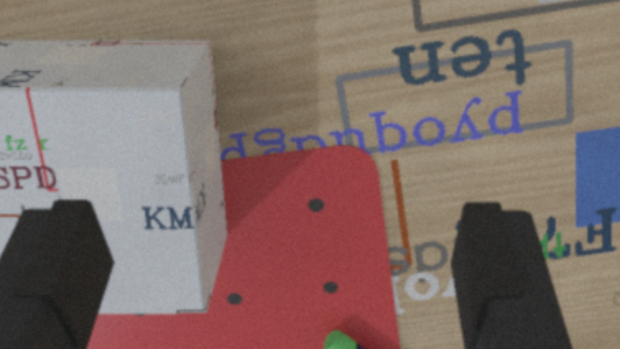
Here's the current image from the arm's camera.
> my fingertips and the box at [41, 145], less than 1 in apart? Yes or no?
no
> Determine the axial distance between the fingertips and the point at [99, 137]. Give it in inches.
1.5
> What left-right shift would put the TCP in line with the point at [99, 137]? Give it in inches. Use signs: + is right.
-1.9
